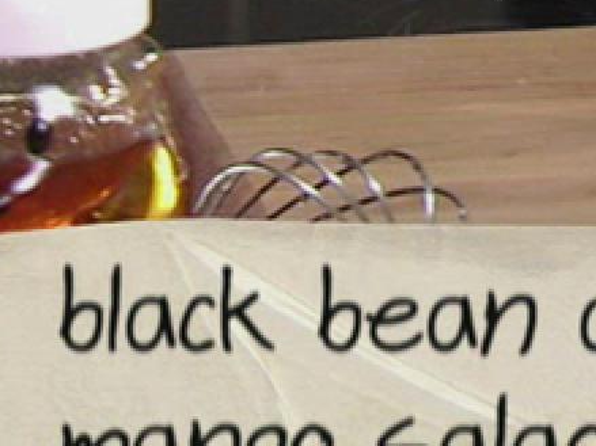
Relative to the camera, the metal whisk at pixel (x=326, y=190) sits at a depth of 27in.
